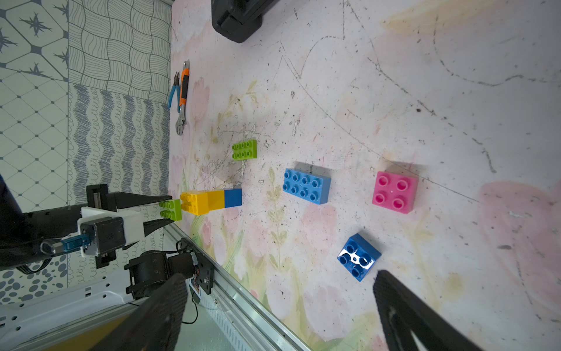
In order to align with the yellow block @ [217, 194], should the arm translate left or right?
A: right
B: left
=> B: left
What distance is the yellow block @ [217, 194] from the camera at?
A: 353 millimetres
B: 564 millimetres
=> A: 353 millimetres
Ignoring left-right and up-down, how far ahead of the fingers along the approach axis is the pink square brick @ [396, 187]?
A: 96 millimetres
B: 53 millimetres
C: 16 millimetres
D: 30 millimetres
=> A: 96 millimetres
how far left or right do the fingers have to go to be in line with the pink square brick @ [396, 187]
A: right: 109 millimetres
B: left: 109 millimetres
=> A: right: 109 millimetres
